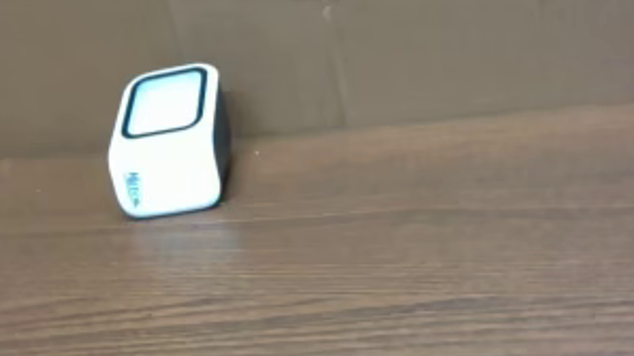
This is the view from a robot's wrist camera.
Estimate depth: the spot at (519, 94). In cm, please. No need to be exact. approximately 62 centimeters
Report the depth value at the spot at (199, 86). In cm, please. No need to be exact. approximately 60 centimeters
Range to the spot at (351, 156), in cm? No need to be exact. approximately 61 centimeters
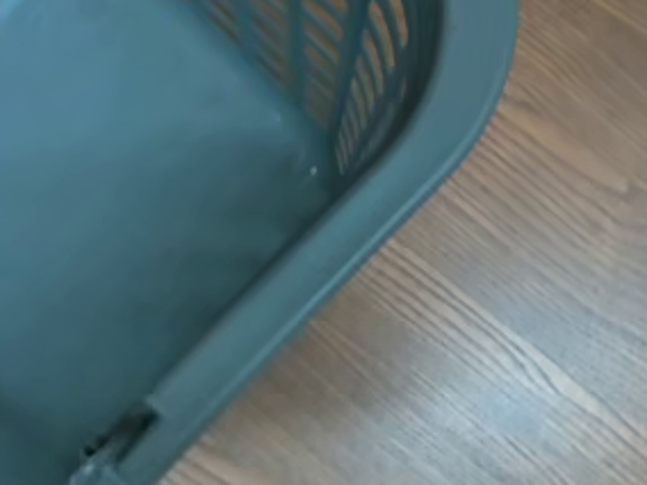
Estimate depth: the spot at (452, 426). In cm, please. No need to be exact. approximately 44 centimeters
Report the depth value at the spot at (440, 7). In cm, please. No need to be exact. approximately 19 centimeters
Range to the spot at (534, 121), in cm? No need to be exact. approximately 46 centimeters
